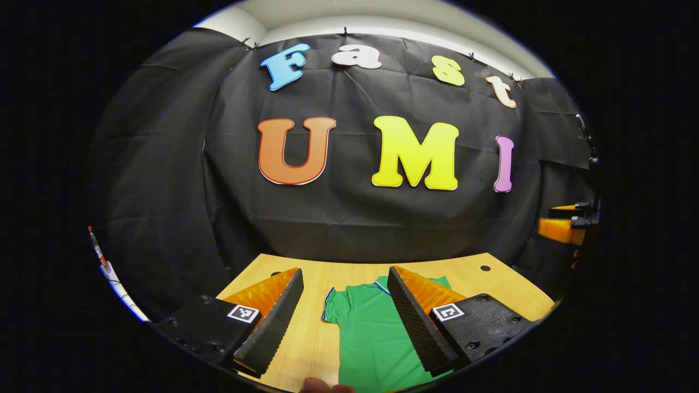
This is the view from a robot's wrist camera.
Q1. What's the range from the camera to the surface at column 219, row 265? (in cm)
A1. The camera is 59 centimeters from the surface at column 219, row 265.

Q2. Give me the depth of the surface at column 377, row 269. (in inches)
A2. It's about 23 inches away.

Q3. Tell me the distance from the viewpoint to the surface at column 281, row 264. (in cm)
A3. Its depth is about 58 centimeters.

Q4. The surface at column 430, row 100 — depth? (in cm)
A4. Maybe 56 centimeters.

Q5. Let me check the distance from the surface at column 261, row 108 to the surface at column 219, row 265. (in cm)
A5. Estimated: 81 centimeters.

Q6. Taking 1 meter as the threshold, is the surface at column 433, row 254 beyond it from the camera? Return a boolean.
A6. false

